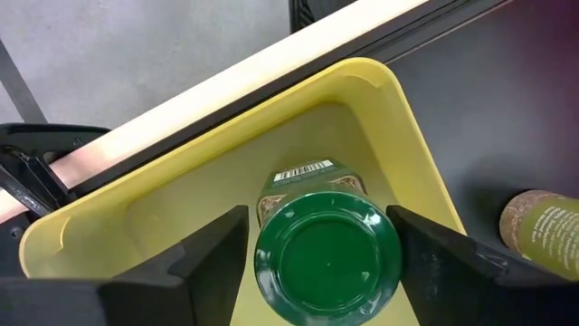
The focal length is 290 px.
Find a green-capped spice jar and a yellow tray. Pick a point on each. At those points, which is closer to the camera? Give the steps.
Green-capped spice jar: pixel (328, 253), depth ≈ 8.1 cm
Yellow tray: pixel (340, 118), depth ≈ 17.9 cm
Compare the depths: 8.1 < 17.9
Answer: green-capped spice jar
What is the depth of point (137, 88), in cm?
105.0
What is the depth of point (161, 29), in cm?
102.4
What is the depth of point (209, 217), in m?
0.185
